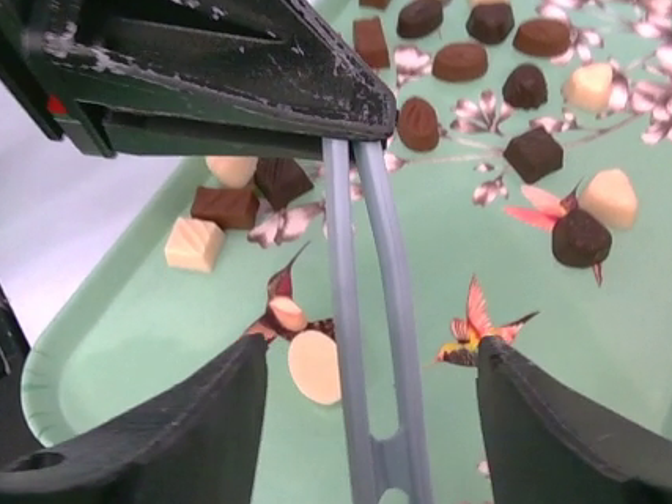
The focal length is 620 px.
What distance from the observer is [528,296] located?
12.68 inches

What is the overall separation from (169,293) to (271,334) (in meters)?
0.06

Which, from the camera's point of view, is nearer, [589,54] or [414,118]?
[414,118]

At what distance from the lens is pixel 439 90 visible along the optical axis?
398mm

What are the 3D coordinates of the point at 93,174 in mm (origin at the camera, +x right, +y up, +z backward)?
(-151, 48, -396)

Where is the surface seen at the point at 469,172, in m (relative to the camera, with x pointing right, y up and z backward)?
(0.080, 0.047, -0.364)

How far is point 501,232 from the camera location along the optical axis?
0.34 m

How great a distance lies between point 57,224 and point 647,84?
37.8 cm

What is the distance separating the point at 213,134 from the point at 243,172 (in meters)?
0.18

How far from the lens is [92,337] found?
336 millimetres

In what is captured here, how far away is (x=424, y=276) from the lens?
1.095 feet

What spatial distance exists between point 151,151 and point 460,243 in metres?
0.20

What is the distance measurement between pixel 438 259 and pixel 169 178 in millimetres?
163

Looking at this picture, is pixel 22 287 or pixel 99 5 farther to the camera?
pixel 22 287

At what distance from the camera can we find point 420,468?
16.0cm

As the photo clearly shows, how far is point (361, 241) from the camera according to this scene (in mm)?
348

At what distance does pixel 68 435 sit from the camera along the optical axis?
0.31 m

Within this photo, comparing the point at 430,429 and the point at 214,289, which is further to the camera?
the point at 214,289

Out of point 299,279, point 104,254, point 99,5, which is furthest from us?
point 104,254

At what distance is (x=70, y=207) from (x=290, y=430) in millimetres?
199

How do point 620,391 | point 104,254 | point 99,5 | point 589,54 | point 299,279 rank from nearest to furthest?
point 99,5 < point 620,391 < point 299,279 < point 104,254 < point 589,54

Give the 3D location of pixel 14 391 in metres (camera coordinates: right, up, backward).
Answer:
(-0.166, -0.073, -0.325)

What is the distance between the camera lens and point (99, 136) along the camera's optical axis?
7.08 inches
